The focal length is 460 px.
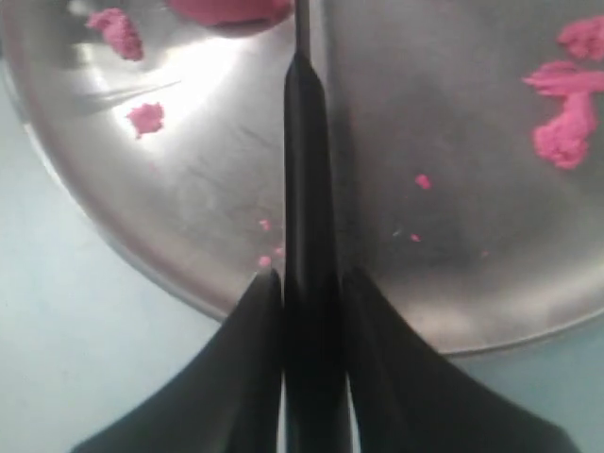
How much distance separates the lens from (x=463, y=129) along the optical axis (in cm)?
14.4

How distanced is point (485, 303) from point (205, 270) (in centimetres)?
8.9

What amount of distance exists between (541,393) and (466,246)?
50 millimetres

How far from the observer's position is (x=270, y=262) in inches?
6.10

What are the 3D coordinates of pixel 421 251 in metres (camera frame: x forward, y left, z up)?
(0.146, -0.038, -0.014)

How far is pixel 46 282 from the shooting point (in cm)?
18.0

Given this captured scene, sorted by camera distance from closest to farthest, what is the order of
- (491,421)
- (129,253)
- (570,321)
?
(491,421) < (570,321) < (129,253)

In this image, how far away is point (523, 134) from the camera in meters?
0.14

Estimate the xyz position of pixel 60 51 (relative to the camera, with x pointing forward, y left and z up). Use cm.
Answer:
(16.8, 8.6, 5.5)

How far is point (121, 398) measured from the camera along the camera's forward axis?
17.3 centimetres

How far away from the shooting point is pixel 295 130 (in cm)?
13.2

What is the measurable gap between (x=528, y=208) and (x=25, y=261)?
180 millimetres

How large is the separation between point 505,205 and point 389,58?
0.190 ft

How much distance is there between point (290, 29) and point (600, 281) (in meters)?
0.12

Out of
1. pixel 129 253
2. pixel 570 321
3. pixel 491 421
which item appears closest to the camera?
pixel 491 421

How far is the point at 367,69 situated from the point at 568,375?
113 millimetres

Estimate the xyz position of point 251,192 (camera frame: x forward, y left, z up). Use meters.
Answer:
(0.157, 0.017, 0.005)

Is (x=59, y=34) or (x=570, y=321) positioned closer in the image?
(x=570, y=321)

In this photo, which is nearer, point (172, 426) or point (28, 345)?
point (172, 426)

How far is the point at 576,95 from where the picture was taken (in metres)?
0.14

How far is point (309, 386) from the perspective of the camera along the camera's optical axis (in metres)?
0.11

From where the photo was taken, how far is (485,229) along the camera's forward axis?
0.465 ft
